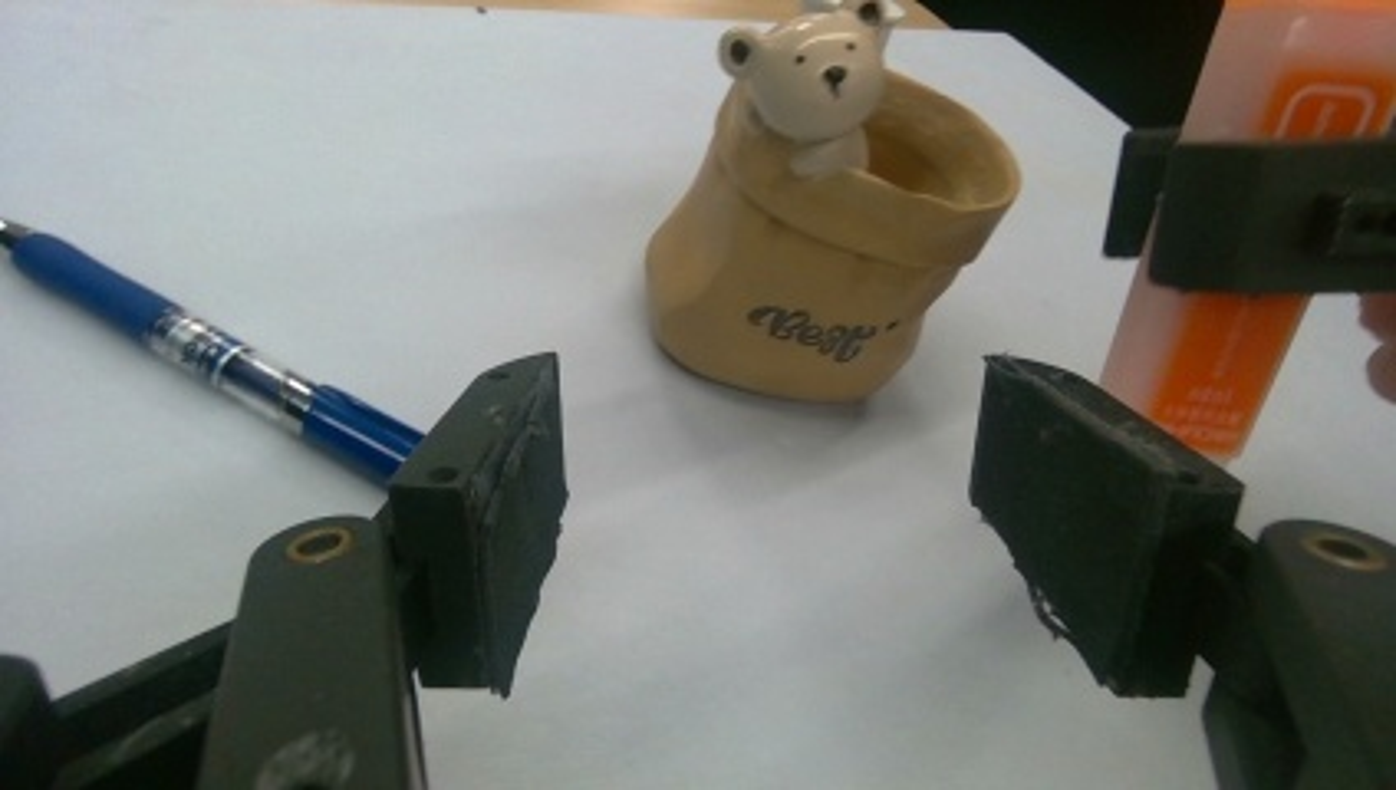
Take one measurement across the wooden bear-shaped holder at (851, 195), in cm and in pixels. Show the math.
Physical size ≈ 7.2 cm
Opposite edges: (705, 157), (975, 253)
Size in the image = √((975 − 705)² + (253 − 157)²) = 287 px
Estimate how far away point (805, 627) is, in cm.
17.1
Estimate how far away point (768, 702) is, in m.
0.156
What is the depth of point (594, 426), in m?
0.191
